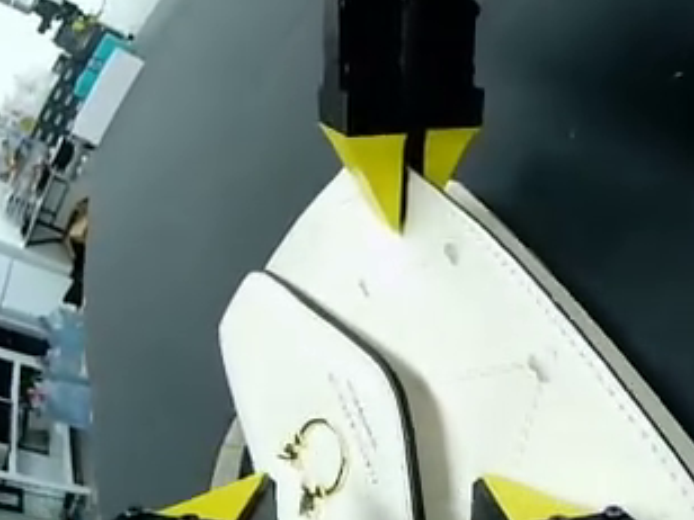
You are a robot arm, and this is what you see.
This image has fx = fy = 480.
What's the range from the camera to the point at (176, 291)?
Around 42 cm.
What's the camera-distance offset of the point at (255, 158) beyond the point at (318, 514)?
Around 25 cm.
Between the point at (57, 124) and the point at (1, 469), what's closest to the camera?
The point at (1, 469).
